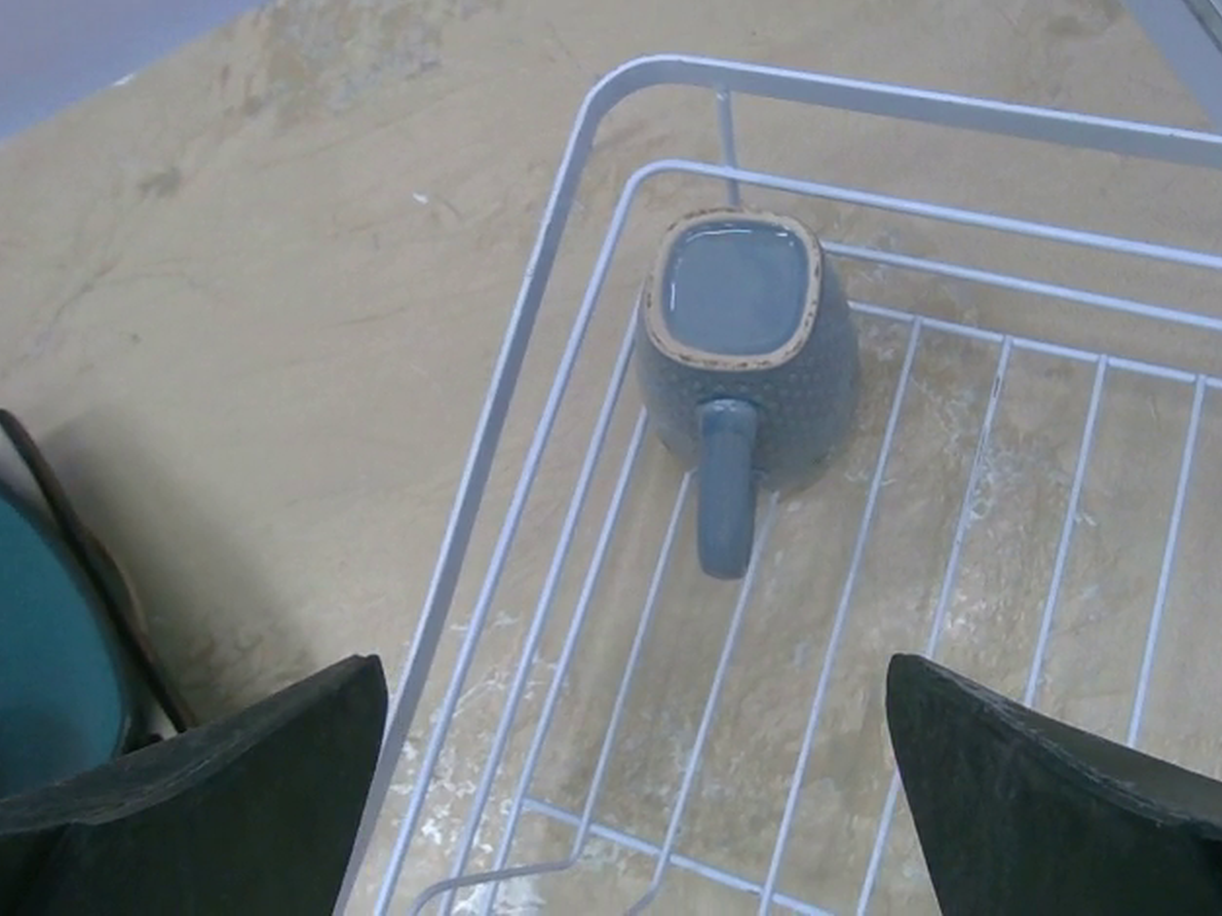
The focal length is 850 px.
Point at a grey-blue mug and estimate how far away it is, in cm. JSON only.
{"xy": [749, 361], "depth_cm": 20.0}
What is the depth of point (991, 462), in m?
0.296
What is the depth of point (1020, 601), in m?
0.284
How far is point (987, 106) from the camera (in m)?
0.200
